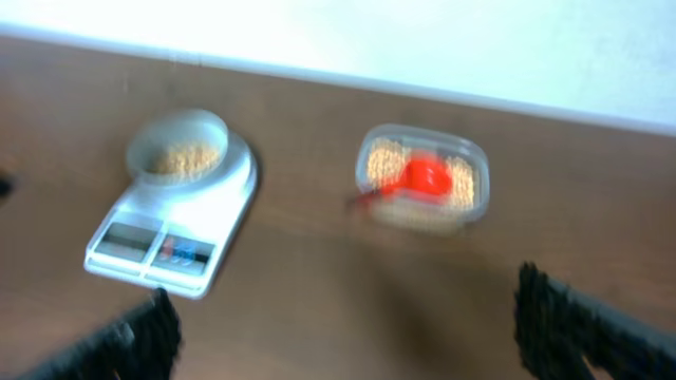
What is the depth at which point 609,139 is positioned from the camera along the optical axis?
0.575 metres

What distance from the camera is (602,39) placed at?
0.515 meters

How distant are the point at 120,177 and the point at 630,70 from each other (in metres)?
0.795

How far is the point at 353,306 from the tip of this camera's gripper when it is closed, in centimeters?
30.2

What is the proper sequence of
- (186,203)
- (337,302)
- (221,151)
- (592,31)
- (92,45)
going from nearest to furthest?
(337,302) → (186,203) → (221,151) → (592,31) → (92,45)

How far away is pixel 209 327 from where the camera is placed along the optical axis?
14.20 inches

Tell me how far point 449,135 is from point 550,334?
20.92 inches

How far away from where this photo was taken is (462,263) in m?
0.418

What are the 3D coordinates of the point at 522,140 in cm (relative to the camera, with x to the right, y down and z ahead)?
(31.1, -7.9, 56.6)

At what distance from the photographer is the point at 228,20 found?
2.071ft

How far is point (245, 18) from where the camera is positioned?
2.036 ft

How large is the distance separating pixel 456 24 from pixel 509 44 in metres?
0.092

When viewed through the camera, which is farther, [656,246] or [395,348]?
[656,246]

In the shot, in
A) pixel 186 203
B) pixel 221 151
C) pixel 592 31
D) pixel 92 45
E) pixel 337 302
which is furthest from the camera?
pixel 92 45

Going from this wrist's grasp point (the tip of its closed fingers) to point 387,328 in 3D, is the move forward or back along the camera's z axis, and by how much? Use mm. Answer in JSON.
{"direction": "forward", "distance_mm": 272}

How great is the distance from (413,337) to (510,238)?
0.630ft

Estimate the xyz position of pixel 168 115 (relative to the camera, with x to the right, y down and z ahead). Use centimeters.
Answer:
(-28.2, -12.3, 57.8)

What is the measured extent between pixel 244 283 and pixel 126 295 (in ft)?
0.428

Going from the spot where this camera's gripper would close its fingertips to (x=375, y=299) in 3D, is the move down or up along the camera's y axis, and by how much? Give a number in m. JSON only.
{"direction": "down", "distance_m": 0.090}

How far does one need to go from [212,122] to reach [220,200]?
0.342 feet

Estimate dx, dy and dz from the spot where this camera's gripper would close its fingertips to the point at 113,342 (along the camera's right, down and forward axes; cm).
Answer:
(-4.8, -0.1, -2.1)

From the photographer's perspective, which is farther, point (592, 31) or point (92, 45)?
point (92, 45)

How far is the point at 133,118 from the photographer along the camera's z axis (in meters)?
0.572

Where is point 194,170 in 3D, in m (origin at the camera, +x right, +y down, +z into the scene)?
(-0.175, -0.022, 0.429)

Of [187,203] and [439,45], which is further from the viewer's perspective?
[439,45]

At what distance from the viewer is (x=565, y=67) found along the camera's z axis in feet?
1.829

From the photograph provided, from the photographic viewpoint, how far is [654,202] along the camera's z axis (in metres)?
0.491
